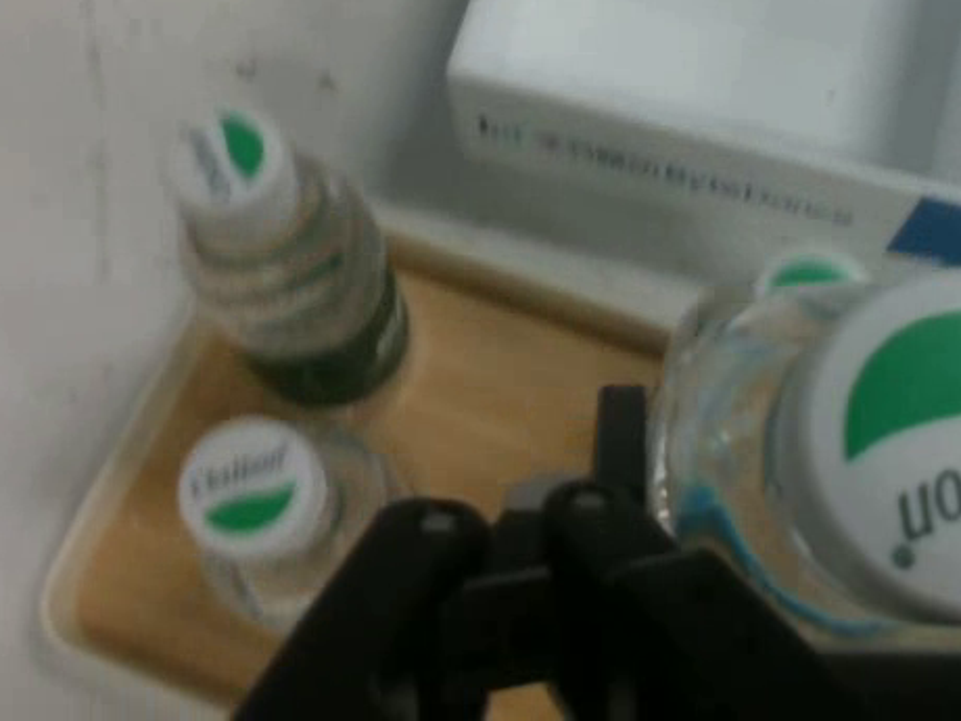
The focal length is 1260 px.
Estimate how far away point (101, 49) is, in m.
0.543
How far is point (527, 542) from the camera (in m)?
0.138
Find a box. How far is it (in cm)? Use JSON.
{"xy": [901, 11], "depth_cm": 55.5}
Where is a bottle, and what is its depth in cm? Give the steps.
Pixel: (285, 260)
Opposite edges: (199, 297), (369, 212)
Apparent size = √((369 − 199)² + (297 − 212)²) = 190 px
Real size ≈ 5.4 cm
Depth = focal length × real size ÷ apparent size = 1260 × 5.4 ÷ 190 = 35.8 cm
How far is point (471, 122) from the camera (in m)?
0.494
